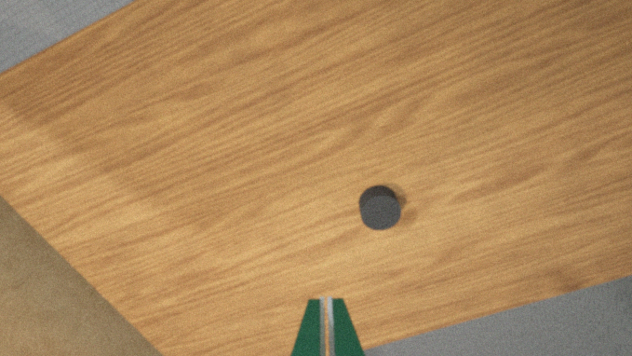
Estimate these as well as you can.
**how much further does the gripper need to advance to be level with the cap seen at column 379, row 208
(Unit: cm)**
25.9 centimeters from the fingertips.

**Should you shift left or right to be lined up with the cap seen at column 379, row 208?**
I'm going with right.

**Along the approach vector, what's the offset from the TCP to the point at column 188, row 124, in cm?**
Something like 28.8 centimeters.

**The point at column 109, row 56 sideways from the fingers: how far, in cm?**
21.5 centimeters left to line up with the point at column 109, row 56.

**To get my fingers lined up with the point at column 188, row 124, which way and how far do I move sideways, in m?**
That's 0.149 meters left.

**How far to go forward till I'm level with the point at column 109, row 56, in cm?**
Roughly 28.8 centimeters ahead of the tips.

